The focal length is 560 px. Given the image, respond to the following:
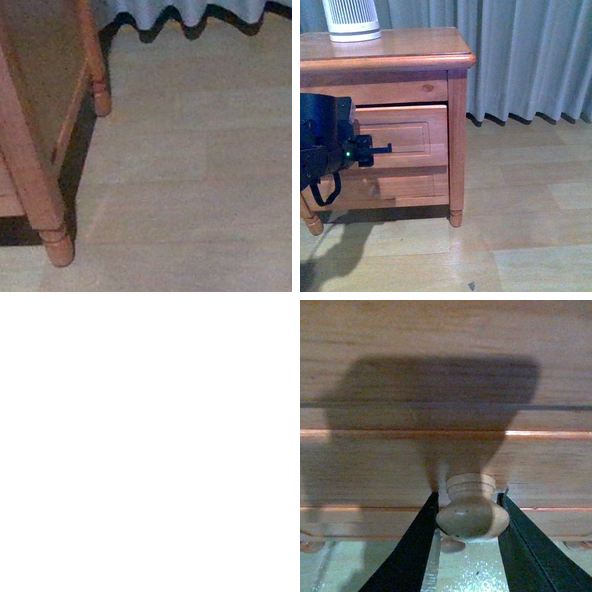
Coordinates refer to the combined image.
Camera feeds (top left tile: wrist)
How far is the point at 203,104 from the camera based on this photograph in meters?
1.041

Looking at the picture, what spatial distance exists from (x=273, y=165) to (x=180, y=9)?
486mm

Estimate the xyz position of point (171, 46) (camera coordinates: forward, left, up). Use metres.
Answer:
(1.238, -0.057, 0.218)

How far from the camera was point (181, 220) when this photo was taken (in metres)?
0.814

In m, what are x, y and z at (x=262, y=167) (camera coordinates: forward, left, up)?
(0.883, -0.185, -0.035)

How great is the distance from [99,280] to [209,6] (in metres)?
0.813

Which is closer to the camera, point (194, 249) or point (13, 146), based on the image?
point (13, 146)

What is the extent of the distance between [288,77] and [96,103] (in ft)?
1.215

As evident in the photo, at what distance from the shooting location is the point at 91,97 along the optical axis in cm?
110.0

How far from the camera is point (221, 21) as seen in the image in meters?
1.298

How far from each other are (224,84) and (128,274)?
0.484 meters

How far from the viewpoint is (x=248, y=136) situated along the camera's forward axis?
0.948m

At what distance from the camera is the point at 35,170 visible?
2.012 ft

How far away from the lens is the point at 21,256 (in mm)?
798

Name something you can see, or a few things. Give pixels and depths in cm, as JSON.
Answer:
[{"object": "nightstand", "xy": [13, 7], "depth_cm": 54.3}]

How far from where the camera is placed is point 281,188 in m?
0.840
